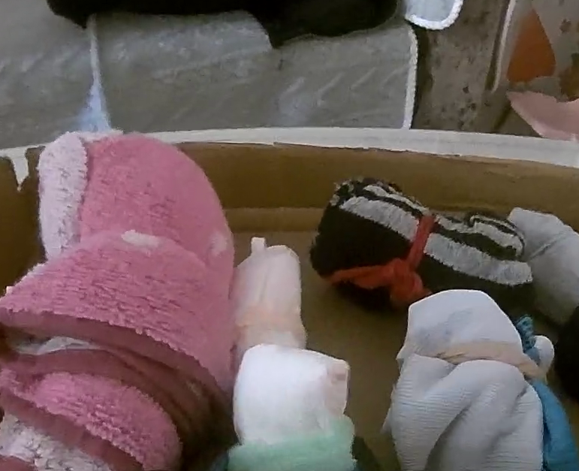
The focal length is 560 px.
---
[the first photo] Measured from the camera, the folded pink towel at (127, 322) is 0.134 m away.
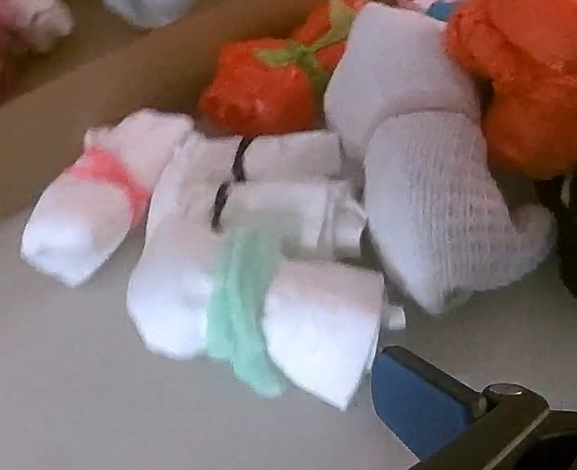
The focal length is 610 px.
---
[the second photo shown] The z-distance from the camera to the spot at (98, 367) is 0.177 m.
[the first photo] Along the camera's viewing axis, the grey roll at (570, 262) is 0.219 m out.
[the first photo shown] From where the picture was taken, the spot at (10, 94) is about 0.870 m away.
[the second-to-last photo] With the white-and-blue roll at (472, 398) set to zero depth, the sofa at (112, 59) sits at 0.750 m.
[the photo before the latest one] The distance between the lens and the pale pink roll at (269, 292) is 0.196 m.
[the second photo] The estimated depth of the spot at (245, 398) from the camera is 0.167 m.
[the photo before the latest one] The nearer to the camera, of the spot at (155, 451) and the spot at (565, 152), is the spot at (155, 451).
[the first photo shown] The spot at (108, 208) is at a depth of 0.171 m.
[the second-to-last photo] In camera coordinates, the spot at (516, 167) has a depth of 0.275 m.
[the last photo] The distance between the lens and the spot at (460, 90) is 0.168 m.
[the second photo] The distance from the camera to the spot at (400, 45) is 0.175 m.
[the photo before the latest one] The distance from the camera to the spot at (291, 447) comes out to 0.127 m.
